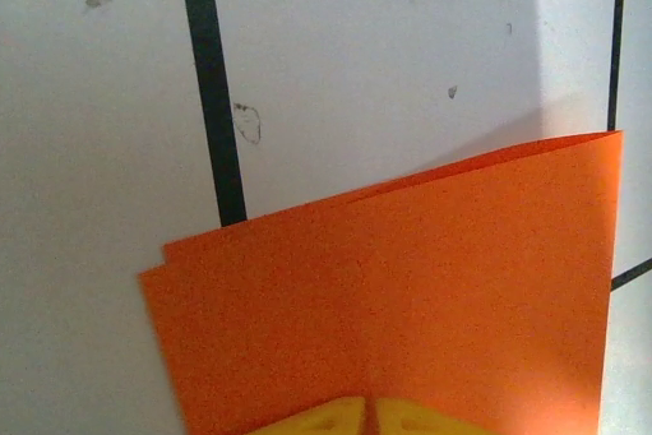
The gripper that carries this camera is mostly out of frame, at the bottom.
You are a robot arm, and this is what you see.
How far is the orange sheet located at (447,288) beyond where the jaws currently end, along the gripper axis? 0.011 m
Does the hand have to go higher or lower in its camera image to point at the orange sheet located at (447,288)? up
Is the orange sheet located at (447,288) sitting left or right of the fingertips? right
